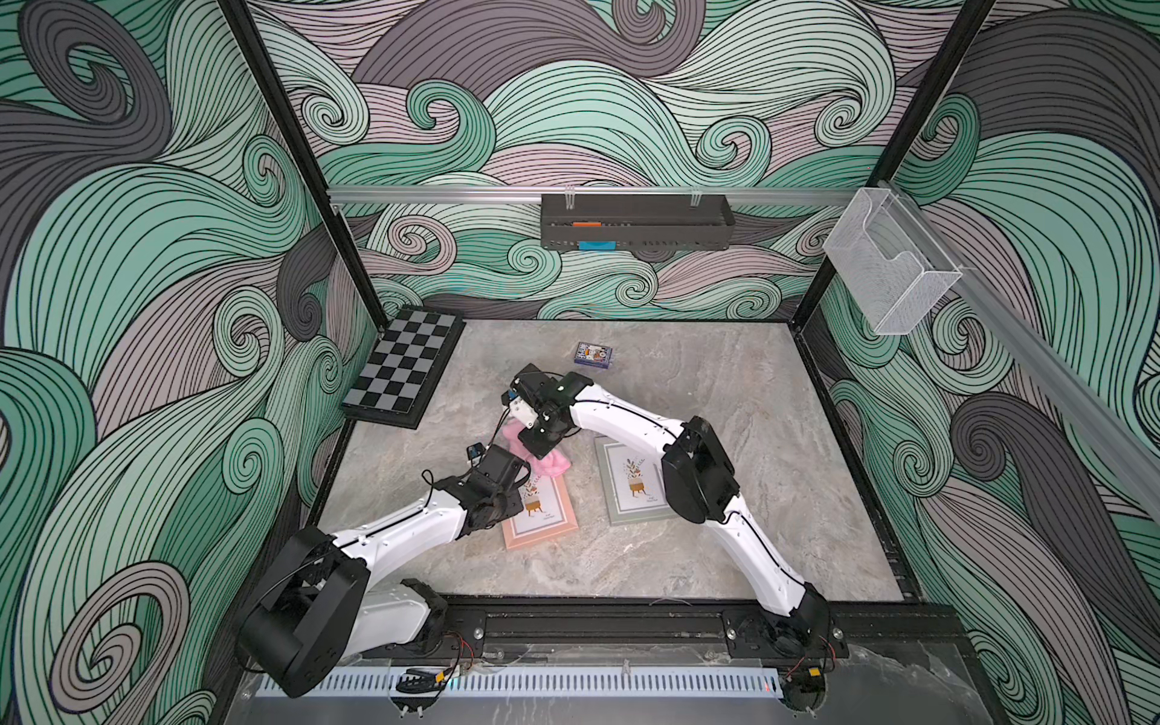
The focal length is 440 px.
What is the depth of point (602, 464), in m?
0.94
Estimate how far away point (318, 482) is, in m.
0.98
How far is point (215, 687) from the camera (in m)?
0.69
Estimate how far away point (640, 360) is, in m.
1.15
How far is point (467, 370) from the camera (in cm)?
113.8
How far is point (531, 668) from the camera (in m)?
0.72
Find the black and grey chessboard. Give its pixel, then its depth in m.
(395, 386), 1.046 m
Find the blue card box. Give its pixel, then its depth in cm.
(587, 354), 113.9 cm
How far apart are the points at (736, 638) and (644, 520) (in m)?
0.24
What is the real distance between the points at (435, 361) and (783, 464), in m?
0.85
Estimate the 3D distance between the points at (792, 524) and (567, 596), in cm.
46.6
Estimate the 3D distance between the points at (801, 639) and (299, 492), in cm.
94.8
